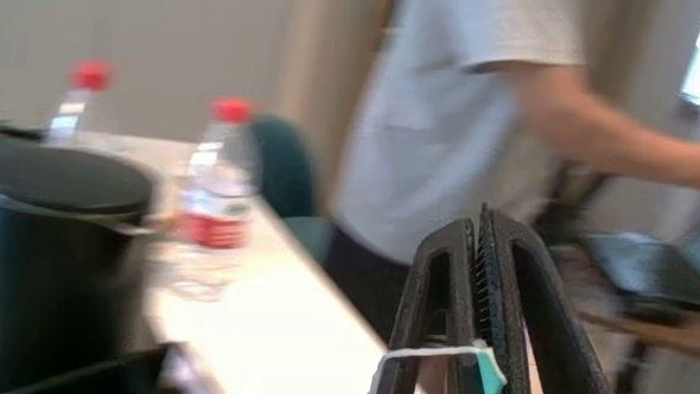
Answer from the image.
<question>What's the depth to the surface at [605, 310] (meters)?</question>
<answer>1.165 m</answer>
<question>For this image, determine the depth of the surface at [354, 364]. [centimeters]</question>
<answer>74.6 cm</answer>
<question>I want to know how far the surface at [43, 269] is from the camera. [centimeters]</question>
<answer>50.5 cm</answer>
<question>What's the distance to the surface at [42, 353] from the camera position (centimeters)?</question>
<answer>52.2 cm</answer>
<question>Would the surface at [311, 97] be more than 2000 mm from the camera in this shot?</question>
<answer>yes</answer>
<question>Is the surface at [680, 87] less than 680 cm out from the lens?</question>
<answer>yes</answer>
